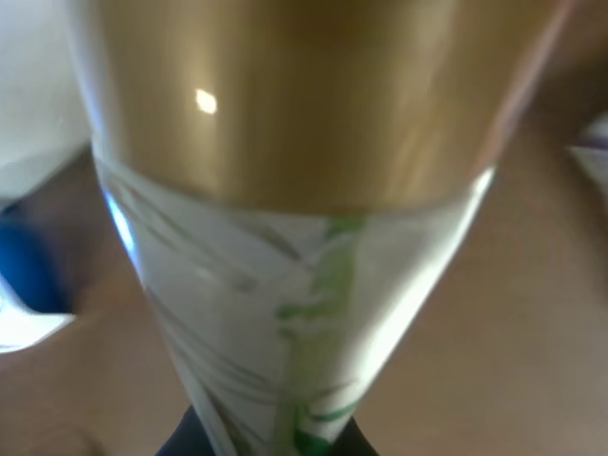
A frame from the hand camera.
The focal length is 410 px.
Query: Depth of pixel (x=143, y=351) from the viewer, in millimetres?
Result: 346
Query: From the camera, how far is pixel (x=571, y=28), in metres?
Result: 0.251
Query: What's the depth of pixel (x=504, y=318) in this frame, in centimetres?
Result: 26.1
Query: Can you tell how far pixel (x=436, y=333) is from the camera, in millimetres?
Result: 273
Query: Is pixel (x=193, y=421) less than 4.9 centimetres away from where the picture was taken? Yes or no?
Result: No.
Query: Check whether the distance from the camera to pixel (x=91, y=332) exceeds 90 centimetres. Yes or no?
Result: No.
